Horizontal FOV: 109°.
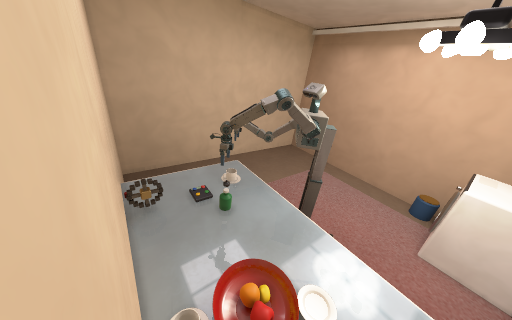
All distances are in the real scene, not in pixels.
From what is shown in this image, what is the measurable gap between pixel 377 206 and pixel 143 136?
3.90 m

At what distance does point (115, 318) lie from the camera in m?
0.29

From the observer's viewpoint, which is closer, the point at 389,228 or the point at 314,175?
the point at 314,175

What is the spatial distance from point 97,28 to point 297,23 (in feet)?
10.79

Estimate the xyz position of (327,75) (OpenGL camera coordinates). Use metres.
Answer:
(1.547, 1.828, -3.996)

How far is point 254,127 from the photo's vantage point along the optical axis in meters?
1.86

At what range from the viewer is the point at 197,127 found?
335.5cm

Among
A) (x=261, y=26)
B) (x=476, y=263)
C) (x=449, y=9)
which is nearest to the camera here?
(x=476, y=263)

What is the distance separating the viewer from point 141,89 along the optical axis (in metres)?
2.63

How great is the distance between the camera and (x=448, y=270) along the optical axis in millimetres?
1990

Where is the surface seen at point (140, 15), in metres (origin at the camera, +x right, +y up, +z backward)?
(-1.439, 1.800, -2.301)

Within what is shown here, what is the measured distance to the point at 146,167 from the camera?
3122 millimetres

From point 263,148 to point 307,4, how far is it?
9.206ft

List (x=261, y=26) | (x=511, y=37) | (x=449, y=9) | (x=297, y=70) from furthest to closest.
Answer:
(x=297, y=70), (x=261, y=26), (x=449, y=9), (x=511, y=37)

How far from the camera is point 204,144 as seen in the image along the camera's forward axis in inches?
141.13

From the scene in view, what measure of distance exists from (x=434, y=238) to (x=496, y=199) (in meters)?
0.65

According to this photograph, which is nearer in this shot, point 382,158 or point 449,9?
point 449,9

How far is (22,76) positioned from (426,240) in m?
3.35

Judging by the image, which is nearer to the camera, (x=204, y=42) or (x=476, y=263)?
(x=476, y=263)

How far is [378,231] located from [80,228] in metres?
3.07

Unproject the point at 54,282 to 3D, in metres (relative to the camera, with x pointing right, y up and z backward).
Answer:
(-0.138, -0.084, -0.126)

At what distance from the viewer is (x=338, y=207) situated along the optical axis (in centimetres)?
285.2

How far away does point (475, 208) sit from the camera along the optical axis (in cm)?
175.5
